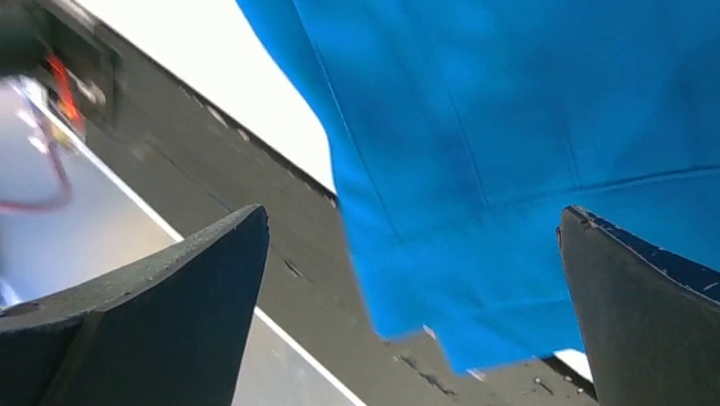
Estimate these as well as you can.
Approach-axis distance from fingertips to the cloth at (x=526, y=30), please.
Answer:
7.7 centimeters
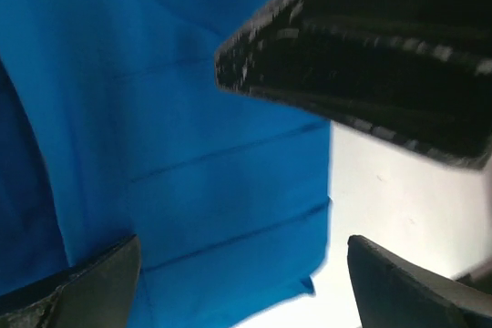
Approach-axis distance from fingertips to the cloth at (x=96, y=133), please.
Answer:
4.0 centimeters
